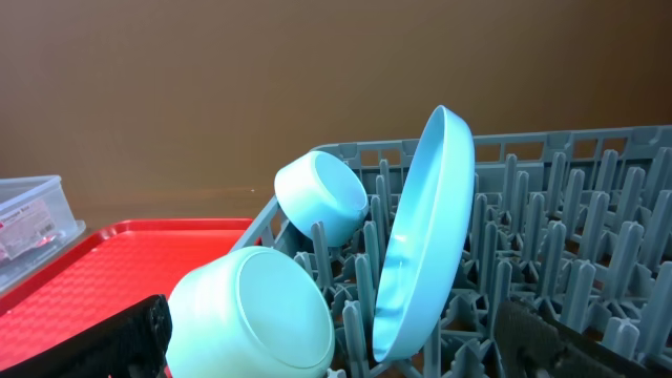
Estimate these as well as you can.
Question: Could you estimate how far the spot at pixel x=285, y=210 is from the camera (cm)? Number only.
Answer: 36.1

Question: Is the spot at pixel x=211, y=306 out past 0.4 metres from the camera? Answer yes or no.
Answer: no

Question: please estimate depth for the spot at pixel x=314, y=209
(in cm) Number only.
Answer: 35.4

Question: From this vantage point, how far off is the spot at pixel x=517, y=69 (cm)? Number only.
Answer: 51.7

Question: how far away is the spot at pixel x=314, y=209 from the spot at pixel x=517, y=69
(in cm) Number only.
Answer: 39.8

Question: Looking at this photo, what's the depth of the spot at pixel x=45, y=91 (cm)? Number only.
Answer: 64.7

